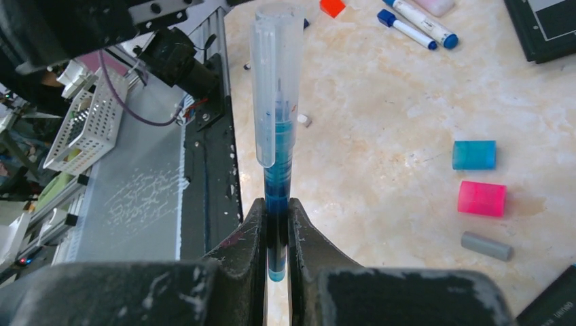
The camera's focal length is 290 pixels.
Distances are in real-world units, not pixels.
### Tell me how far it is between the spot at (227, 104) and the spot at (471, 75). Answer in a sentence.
Going straight from the spot at (227, 104) to the spot at (471, 75) covers 37.9 centimetres.

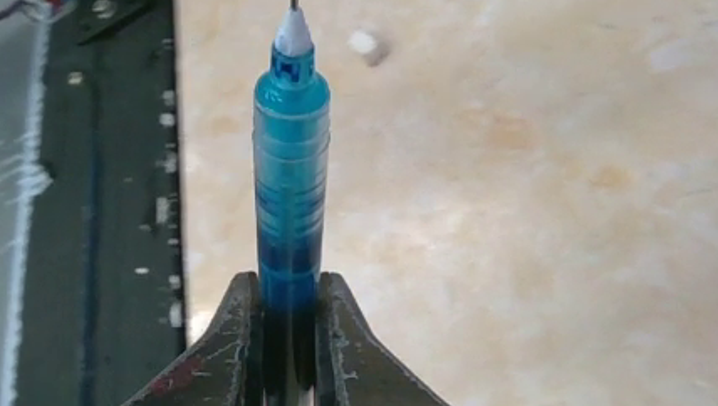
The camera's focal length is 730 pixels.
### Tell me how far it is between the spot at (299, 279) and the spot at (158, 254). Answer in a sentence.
Going straight from the spot at (299, 279) to the spot at (158, 254) covers 29.1 centimetres.

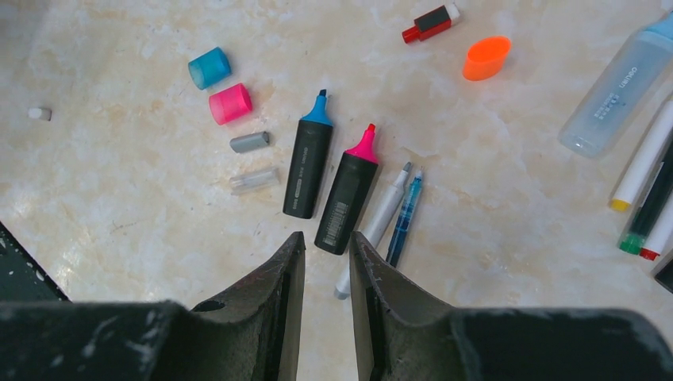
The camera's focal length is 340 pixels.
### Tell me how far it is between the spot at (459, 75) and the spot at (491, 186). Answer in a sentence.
Going straight from the spot at (459, 75) to the spot at (491, 186) covers 8.3 centimetres.

